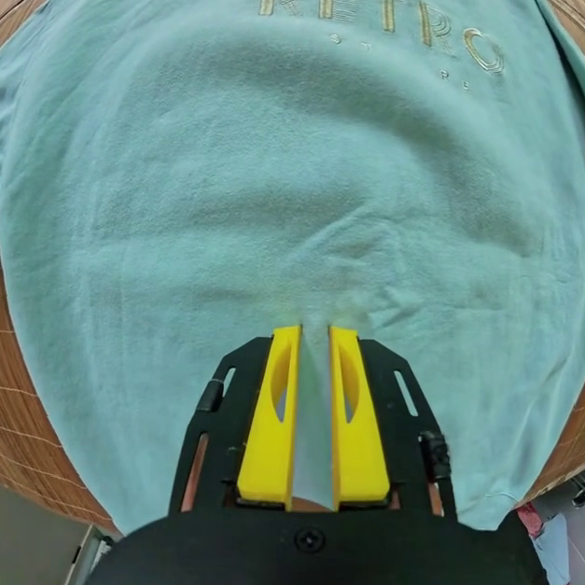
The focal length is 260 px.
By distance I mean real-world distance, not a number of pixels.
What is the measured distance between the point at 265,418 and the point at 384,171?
140mm

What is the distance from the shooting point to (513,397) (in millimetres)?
179

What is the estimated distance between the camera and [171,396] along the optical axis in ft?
0.550

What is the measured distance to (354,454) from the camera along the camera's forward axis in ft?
0.205

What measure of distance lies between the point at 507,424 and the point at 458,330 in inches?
5.50

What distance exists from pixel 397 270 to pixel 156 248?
0.146m

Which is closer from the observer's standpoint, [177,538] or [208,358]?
[177,538]

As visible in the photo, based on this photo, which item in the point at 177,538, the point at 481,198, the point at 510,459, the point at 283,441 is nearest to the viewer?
the point at 177,538

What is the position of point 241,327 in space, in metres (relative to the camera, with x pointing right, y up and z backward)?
(-0.032, -0.021, -0.159)

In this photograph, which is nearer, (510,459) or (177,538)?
(177,538)

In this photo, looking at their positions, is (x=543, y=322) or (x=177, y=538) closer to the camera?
(x=177, y=538)

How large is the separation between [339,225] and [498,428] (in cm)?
24.5

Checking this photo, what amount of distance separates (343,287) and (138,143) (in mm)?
154

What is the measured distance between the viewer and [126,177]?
138 mm

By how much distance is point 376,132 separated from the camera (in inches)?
5.28

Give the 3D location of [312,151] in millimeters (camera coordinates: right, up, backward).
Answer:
(10, 79, -137)

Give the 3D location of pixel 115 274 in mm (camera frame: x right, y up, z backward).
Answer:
(-114, 15, -150)

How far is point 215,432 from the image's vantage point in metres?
0.070

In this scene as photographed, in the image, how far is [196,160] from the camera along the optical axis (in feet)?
0.452

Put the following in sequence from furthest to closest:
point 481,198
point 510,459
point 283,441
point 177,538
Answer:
1. point 510,459
2. point 481,198
3. point 283,441
4. point 177,538

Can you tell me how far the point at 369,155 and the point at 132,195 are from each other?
14.0 cm

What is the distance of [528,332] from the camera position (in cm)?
16.8

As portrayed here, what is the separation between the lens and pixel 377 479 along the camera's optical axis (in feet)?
0.181
